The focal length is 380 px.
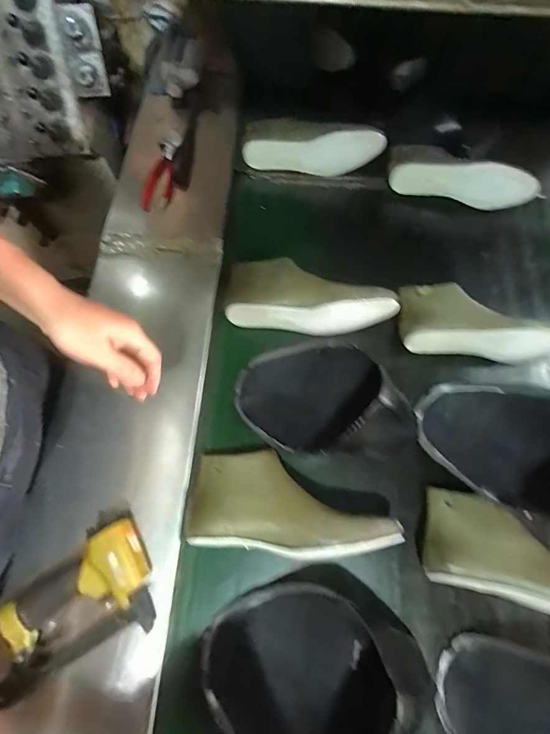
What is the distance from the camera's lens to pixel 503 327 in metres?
0.587

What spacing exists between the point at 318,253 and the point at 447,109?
15.89 inches

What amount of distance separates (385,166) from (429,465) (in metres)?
0.604

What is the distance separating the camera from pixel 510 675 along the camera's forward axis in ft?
1.776

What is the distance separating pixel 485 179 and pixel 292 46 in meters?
0.536

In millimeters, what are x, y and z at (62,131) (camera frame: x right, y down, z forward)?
(-477, -537, 844)

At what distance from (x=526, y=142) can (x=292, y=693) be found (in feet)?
3.912

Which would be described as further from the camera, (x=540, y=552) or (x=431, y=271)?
(x=431, y=271)

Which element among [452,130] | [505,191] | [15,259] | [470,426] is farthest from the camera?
[452,130]

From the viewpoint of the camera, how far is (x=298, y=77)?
871 mm

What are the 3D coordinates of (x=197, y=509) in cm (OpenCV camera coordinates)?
(-10.5, 19.3, 56.6)

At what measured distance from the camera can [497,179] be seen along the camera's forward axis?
686 millimetres

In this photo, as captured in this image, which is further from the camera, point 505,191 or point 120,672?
point 505,191

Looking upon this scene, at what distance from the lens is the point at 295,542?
51.5 cm

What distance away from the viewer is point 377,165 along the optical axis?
76.9 centimetres

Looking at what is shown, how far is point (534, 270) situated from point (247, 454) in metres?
0.660

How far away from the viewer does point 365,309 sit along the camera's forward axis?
0.618 m

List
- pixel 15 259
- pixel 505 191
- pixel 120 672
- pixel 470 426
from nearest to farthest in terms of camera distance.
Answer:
pixel 15 259
pixel 120 672
pixel 470 426
pixel 505 191

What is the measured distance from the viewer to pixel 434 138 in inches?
32.15

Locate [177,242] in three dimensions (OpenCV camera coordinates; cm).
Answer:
(-18.3, -24.2, 72.2)

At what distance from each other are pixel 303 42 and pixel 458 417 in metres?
0.860

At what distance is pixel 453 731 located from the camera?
20.39 inches
